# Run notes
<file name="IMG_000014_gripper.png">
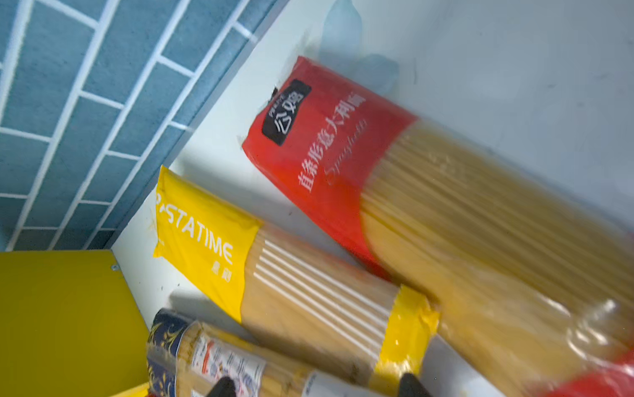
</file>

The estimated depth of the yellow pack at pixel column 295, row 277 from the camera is 17.8 cm.
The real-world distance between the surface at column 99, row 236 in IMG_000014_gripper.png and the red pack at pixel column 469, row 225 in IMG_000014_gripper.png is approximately 50.1 cm.
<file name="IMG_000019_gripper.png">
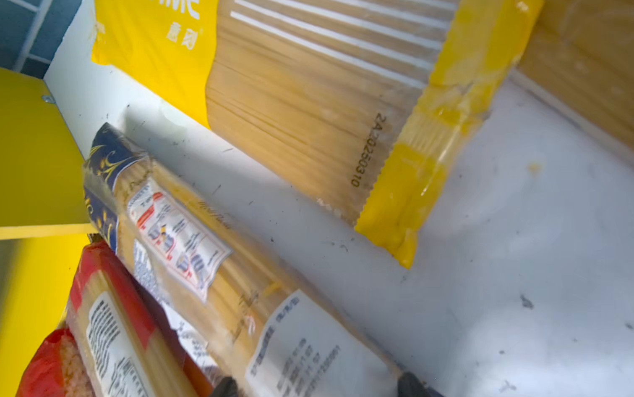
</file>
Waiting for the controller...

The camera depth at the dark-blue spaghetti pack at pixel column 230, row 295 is 10.7 cm.
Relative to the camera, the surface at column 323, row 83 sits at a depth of 11.4 cm.
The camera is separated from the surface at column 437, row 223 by 12.1 cm.
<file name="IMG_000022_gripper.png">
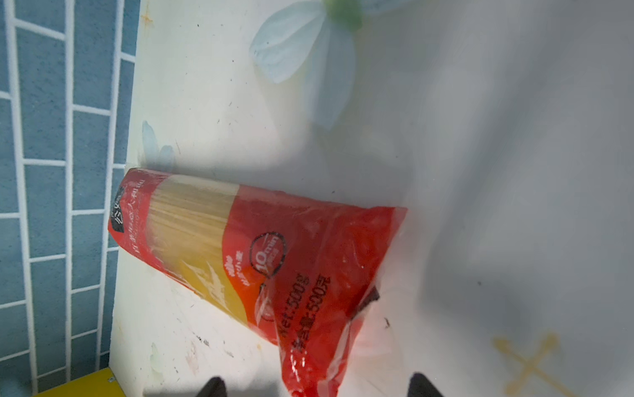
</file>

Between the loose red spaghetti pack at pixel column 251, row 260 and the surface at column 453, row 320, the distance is 8.6 cm.
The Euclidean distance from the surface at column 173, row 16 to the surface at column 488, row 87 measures 26.1 cm.
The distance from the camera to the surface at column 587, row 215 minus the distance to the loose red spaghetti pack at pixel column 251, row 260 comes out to -3.9 cm.
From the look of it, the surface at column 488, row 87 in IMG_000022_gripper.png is 10.3 cm from the camera.
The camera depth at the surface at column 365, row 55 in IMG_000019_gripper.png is 10.6 cm.
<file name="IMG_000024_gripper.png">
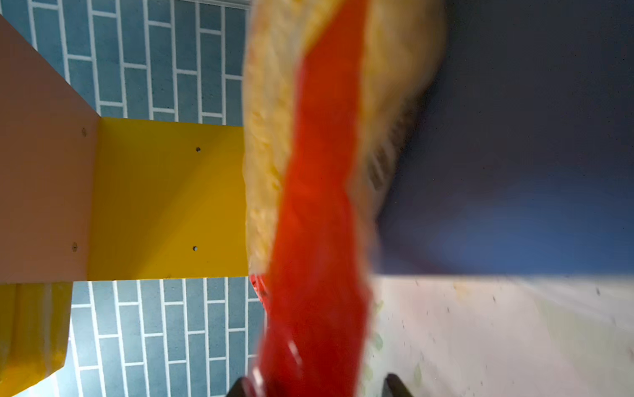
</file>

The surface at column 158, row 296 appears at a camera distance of 54.3 cm.
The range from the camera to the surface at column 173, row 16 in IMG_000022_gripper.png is 25.6 cm.
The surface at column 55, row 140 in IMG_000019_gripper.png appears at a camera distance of 26.4 cm.
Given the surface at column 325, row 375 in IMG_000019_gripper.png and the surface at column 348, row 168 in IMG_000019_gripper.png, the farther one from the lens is the surface at column 348, row 168 in IMG_000019_gripper.png.
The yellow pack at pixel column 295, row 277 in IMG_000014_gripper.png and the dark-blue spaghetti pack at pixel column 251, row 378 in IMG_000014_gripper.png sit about 6.8 cm from each other.
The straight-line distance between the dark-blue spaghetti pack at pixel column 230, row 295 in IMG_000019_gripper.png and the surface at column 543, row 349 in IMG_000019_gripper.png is 11.8 cm.
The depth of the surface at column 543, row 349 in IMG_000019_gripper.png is 10.2 cm.
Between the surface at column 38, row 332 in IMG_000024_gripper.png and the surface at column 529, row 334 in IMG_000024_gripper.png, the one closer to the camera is the surface at column 529, row 334 in IMG_000024_gripper.png.
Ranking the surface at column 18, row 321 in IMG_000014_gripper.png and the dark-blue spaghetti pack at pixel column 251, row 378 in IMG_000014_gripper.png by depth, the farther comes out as the surface at column 18, row 321 in IMG_000014_gripper.png.
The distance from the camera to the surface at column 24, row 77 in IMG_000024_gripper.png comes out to 26.0 cm.
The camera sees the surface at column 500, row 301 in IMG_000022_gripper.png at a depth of 9.9 cm.
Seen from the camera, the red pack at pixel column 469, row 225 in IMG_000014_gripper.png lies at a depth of 12.7 cm.
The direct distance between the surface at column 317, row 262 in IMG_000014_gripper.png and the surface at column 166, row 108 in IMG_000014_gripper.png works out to 24.7 cm.
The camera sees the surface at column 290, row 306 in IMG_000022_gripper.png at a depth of 10.9 cm.
